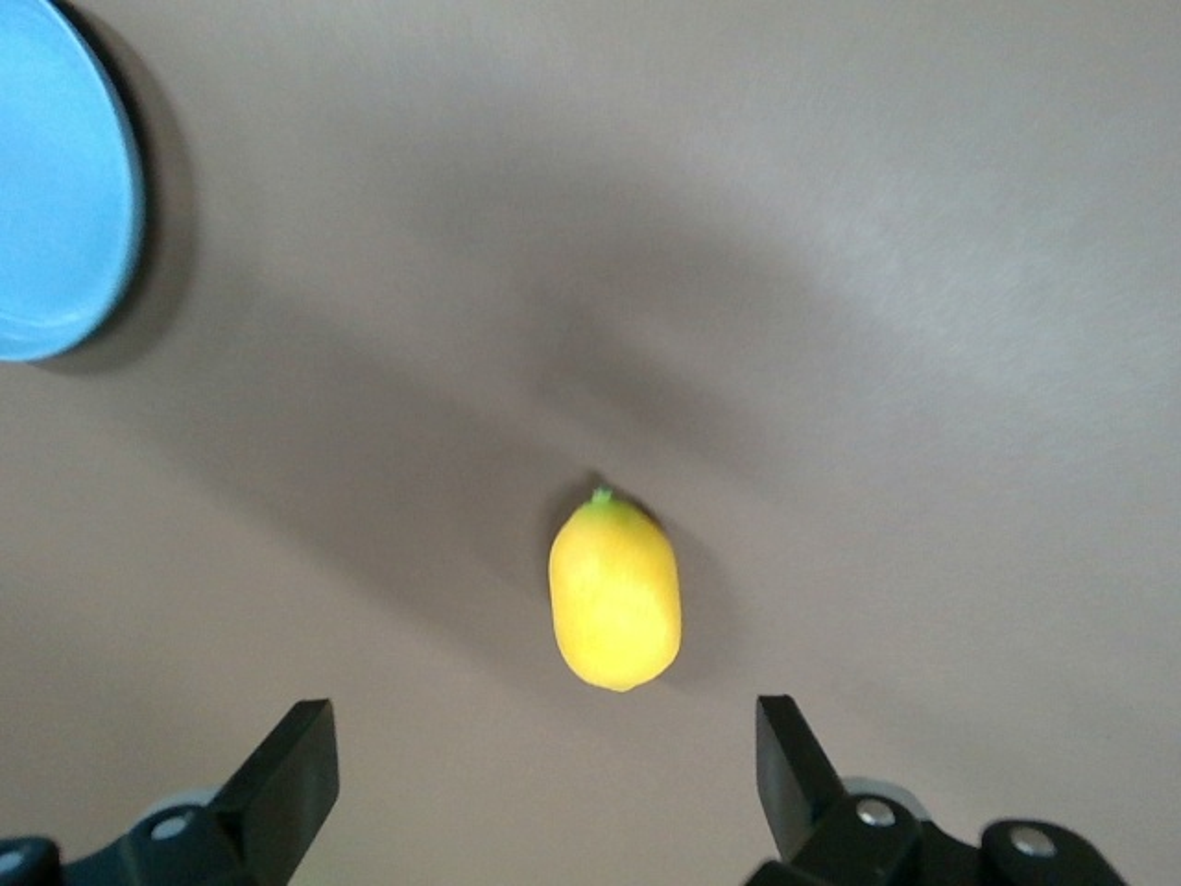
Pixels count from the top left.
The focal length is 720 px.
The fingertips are 183 mm off the table.
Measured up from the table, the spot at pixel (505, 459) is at 0 mm.
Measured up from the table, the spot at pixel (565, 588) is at 52 mm.
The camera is 319 mm above the table.
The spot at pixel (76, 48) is 19 mm above the table.
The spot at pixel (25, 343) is 19 mm above the table.
